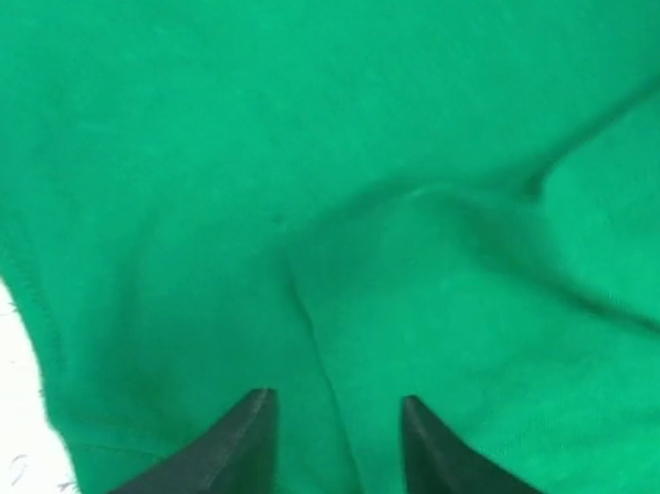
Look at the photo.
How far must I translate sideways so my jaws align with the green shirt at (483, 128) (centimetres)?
Right: 4.1 centimetres.
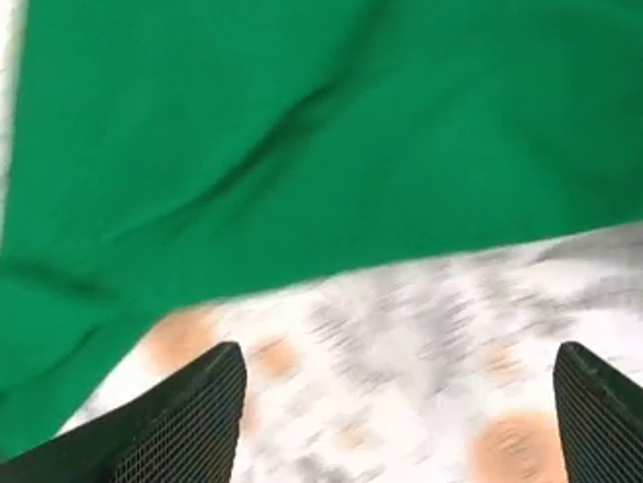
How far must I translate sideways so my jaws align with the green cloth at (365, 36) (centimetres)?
Left: 1.4 centimetres.
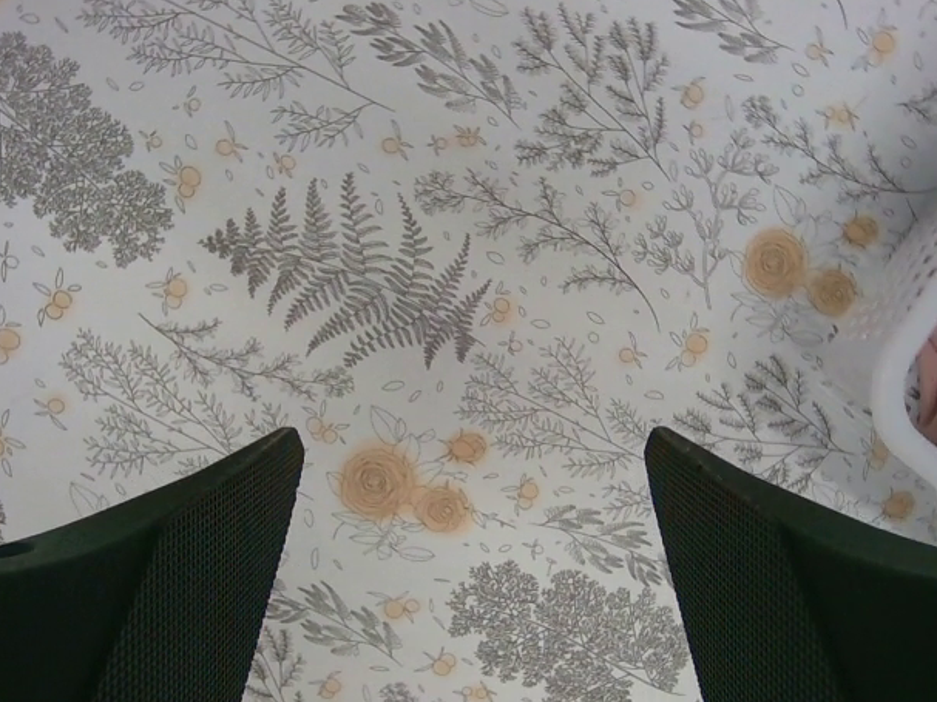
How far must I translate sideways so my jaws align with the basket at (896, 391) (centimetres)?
Right: 18.0 centimetres.
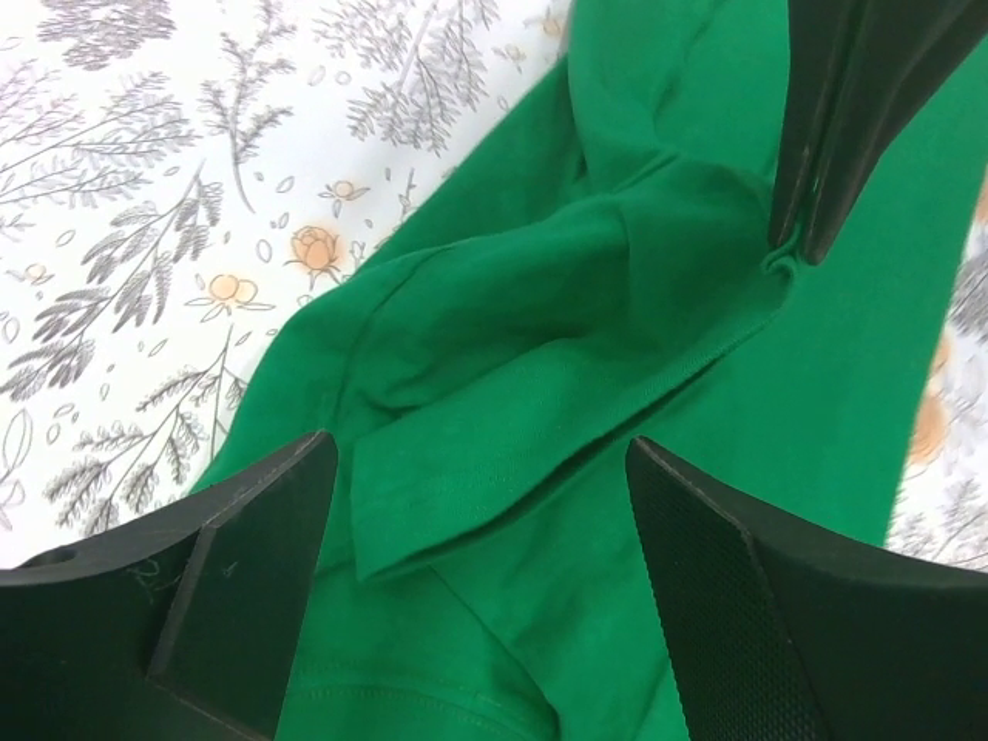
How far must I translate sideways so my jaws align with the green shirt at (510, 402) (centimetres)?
Right: 1.0 centimetres.
